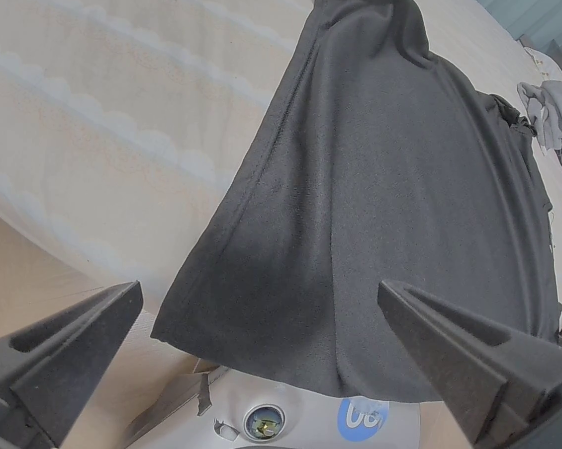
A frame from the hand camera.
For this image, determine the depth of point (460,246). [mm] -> 226 mm
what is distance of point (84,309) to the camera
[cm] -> 6.9 cm
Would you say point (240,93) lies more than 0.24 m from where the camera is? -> nope
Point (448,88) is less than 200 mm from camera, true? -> nope
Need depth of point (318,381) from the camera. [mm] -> 171 mm
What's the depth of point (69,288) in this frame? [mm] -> 437 mm
